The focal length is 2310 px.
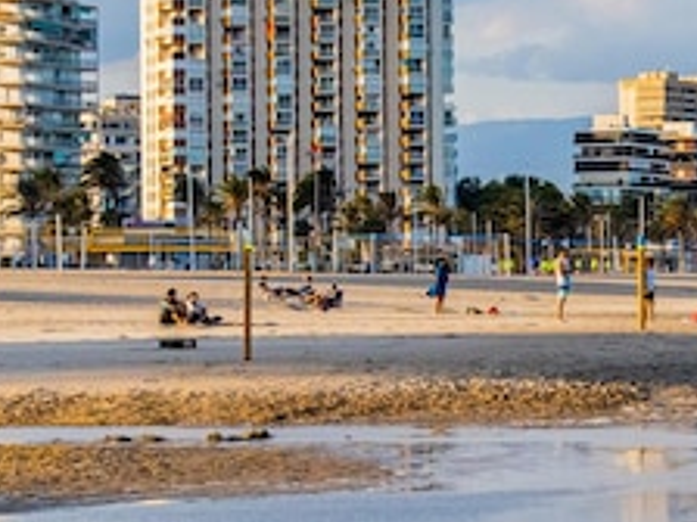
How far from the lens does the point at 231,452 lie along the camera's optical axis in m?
23.1

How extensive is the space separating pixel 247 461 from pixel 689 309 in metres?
57.5

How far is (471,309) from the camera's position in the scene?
69101 mm

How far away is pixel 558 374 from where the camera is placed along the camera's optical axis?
37.0m

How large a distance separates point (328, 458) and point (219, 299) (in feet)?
156

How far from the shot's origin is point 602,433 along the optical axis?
26263mm

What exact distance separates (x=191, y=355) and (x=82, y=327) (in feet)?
38.9

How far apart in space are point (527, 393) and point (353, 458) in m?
9.68

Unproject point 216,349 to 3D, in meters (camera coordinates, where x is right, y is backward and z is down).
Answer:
(-2.42, -42.49, 1.63)

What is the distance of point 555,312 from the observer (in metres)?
69.0

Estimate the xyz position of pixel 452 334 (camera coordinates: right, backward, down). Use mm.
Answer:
(2347, -51998, 1647)

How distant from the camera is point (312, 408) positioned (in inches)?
1146

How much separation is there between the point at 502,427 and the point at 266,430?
3.09 metres

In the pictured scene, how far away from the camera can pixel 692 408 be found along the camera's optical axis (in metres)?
30.8

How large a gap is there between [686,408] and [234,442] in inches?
341

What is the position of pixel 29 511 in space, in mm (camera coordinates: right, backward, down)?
(-2466, -17927, 1938)

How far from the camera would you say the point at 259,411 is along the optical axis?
28493mm

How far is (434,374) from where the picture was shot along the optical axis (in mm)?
36107
